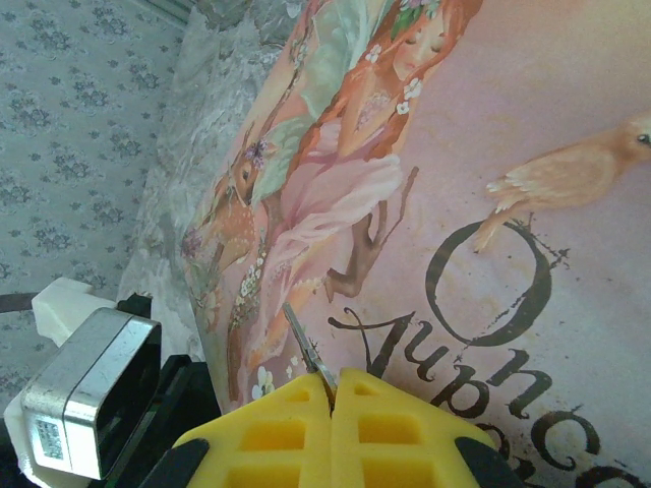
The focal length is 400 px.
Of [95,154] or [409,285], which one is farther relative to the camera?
[95,154]

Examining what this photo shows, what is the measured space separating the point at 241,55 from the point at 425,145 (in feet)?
1.24

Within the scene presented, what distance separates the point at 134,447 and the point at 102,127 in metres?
0.61

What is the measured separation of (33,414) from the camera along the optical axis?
0.389 ft

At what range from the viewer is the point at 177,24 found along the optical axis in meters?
0.64

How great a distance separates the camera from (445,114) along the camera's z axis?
101mm

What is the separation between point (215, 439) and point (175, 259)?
0.42 meters

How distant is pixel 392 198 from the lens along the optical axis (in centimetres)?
10.7

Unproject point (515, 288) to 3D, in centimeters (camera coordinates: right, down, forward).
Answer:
(3.4, 0.8, 7.2)

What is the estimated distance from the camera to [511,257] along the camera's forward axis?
0.07 metres

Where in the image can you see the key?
(305,348)

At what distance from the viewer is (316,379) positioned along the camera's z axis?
8.7 cm

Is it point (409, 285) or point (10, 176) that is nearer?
point (409, 285)

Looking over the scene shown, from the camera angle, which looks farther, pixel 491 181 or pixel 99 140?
pixel 99 140

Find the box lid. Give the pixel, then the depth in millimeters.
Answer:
(488,204), 82 millimeters

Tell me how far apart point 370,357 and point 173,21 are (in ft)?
2.33

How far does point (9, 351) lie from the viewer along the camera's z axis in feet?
1.91

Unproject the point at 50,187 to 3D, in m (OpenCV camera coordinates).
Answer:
(-0.415, -0.084, 0.588)

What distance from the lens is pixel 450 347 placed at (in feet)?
0.27
